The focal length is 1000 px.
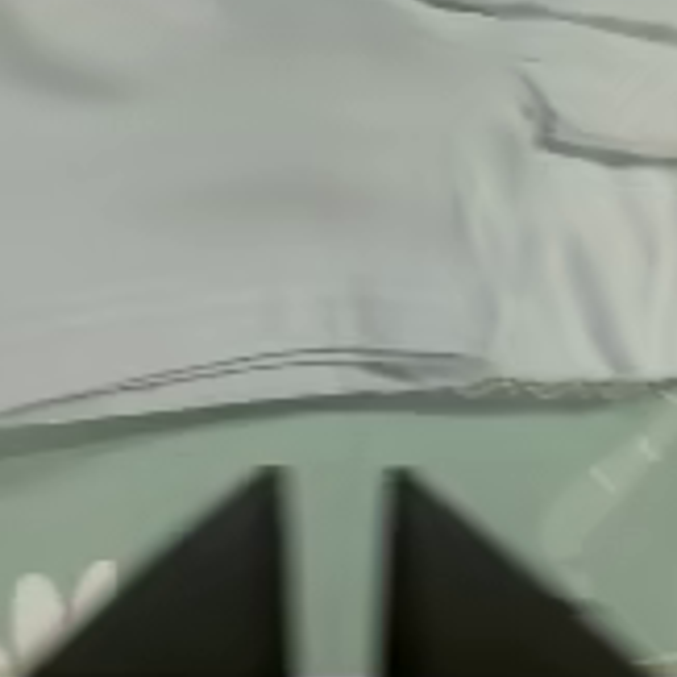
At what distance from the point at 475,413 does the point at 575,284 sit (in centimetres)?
6.0

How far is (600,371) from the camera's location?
369 mm

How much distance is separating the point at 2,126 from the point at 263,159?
7.2 centimetres

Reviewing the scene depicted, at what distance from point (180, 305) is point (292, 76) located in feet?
0.239

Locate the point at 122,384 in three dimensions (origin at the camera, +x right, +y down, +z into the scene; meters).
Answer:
(-0.059, 0.013, 0.275)

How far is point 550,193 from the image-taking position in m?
0.342

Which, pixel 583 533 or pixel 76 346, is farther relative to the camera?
pixel 583 533

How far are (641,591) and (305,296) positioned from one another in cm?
19.9

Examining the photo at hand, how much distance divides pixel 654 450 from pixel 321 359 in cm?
15.8

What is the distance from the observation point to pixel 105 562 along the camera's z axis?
27.9 cm

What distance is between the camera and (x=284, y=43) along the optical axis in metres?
0.284

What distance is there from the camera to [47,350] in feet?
0.863

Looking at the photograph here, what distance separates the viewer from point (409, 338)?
1.057 feet

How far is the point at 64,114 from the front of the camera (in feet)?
0.840

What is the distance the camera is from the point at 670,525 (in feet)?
1.314

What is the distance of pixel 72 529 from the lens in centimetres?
27.3

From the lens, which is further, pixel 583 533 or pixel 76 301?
pixel 583 533

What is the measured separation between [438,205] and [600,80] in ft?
0.261

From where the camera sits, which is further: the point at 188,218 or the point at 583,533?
the point at 583,533

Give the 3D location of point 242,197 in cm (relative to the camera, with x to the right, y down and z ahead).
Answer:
(-2.7, -4.0, 28.5)

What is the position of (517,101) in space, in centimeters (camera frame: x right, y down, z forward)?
(5.9, -7.8, 32.9)
